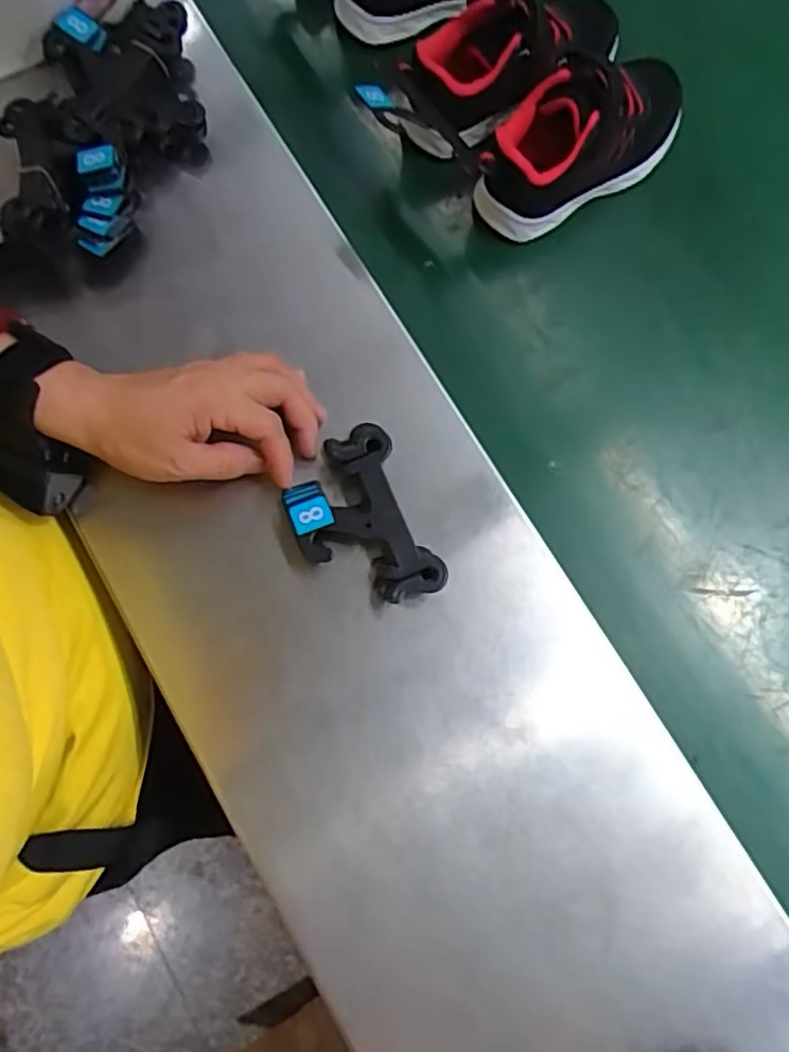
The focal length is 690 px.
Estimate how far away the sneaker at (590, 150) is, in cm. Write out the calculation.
Edges: (663, 61), (493, 232)
Physical span across the view ~ 16.4 cm
Span in the image = sqrt((663 - 493)**2 + (232 - 61)**2) = 241 px
Distance = focal length * physical span / span in the image = 690 * 16.4 / 241 = 47.0 cm
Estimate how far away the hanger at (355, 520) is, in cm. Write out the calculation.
Edges: (324, 442), (395, 604)
Physical span across the view ~ 10.6 cm
Span in the image = sqrt((395 - 324)**2 + (604 - 442)**2) = 177 px
Distance = focal length * physical span / span in the image = 690 * 10.6 / 177 = 41.3 cm
